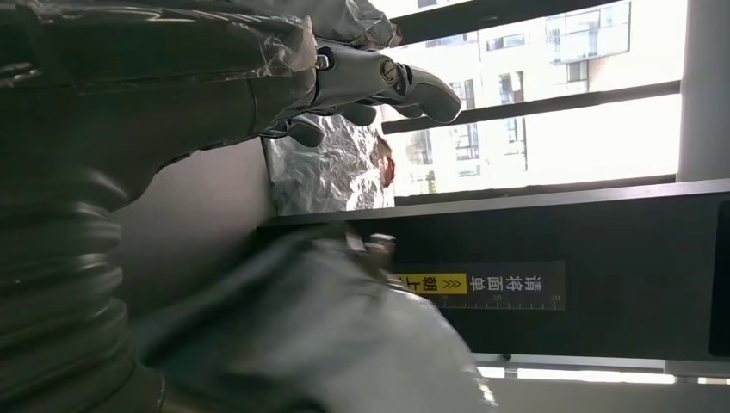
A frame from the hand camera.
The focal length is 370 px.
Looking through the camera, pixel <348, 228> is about 31 centimetres away.
